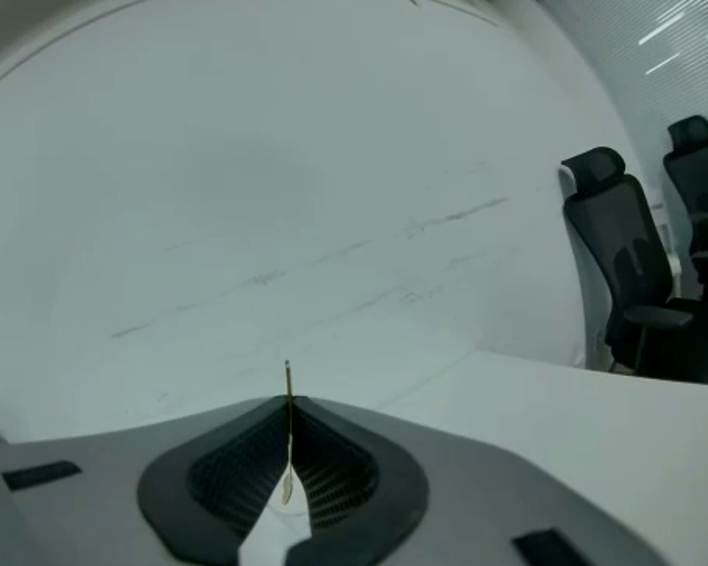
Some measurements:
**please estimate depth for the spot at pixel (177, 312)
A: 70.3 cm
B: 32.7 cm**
B

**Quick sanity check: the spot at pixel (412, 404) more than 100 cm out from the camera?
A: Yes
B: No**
B

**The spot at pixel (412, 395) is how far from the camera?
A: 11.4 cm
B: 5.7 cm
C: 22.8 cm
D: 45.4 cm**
D

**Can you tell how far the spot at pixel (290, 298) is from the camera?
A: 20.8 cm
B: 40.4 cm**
B

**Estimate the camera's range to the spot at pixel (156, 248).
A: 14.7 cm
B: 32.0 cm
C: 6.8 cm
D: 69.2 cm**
B

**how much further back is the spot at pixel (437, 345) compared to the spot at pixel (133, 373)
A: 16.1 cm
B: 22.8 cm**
B

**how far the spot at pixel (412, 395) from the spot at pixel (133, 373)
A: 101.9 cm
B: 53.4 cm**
B

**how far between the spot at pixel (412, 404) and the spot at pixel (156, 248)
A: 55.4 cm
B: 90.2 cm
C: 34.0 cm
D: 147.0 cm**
A

